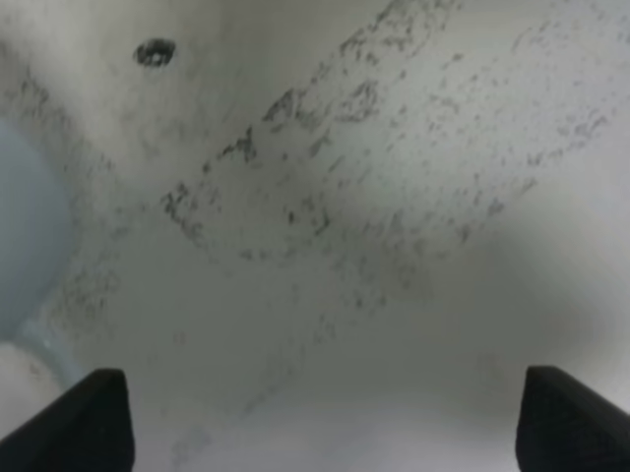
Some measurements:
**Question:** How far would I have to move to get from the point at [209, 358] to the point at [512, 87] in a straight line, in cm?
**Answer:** Roughly 10.4 cm.

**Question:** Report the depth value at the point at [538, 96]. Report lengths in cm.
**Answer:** Roughly 14.7 cm.

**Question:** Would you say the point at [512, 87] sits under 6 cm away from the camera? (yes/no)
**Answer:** No.

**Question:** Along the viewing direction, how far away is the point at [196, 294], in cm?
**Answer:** Roughly 16.0 cm.

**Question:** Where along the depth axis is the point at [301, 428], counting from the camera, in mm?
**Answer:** Roughly 156 mm.

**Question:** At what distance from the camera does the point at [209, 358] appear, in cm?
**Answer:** Roughly 15.9 cm.

